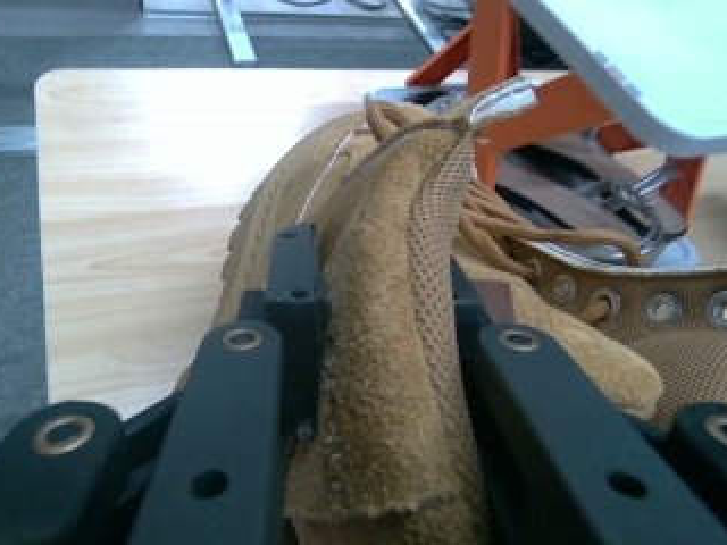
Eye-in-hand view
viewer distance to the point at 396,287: 8.3 cm
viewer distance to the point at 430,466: 6.7 cm
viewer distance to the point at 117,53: 131.9 cm
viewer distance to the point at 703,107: 26.4 cm
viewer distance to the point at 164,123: 37.9 cm
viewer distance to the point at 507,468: 7.0 cm
